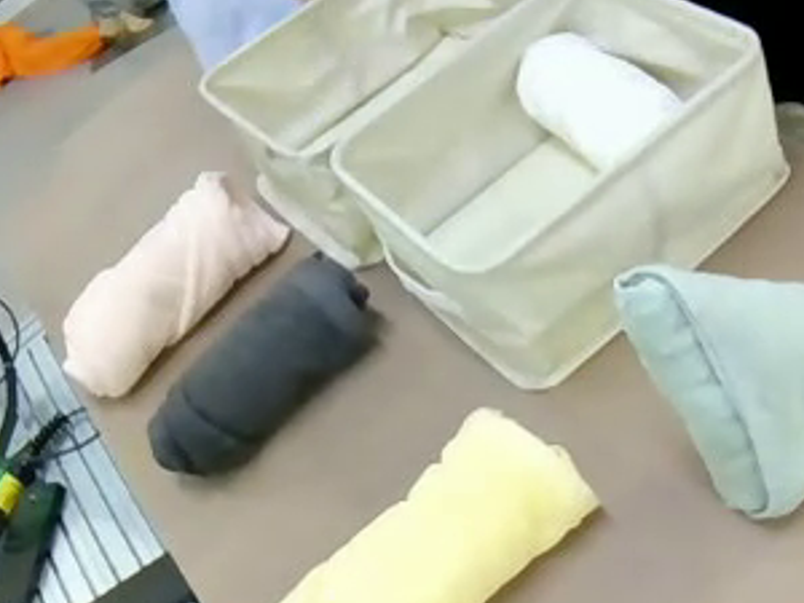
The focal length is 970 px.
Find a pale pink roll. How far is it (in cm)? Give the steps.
Location: (140, 304)
Edge pixels: (130, 251), (196, 321)
Apparent size = √((196 − 130)² + (321 − 251)²) = 96 px
Physical size ≈ 8.8 cm
Depth = focal length × physical size / apparent size = 970 × 8.8 / 96 = 88.9 cm
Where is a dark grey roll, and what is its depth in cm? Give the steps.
Location: (306, 328)
Edge pixels: (163, 466), (358, 282)
Apparent size = √((358 − 163)² + (466 − 282)²) = 268 px
Physical size ≈ 21.2 cm
Depth = focal length × physical size / apparent size = 970 × 21.2 / 268 = 76.7 cm
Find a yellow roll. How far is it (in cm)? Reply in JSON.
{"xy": [502, 491], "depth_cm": 59.1}
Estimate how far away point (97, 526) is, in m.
1.01
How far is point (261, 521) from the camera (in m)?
0.73
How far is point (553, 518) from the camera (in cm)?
59.4
